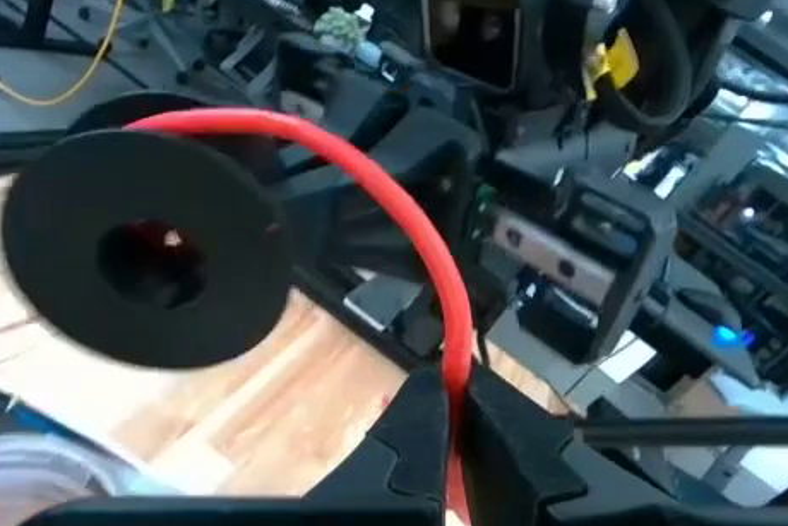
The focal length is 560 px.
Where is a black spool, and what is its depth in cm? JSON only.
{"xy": [144, 228], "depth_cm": 12.9}
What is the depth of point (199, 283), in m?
0.14
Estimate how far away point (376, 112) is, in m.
0.19
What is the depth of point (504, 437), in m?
0.07
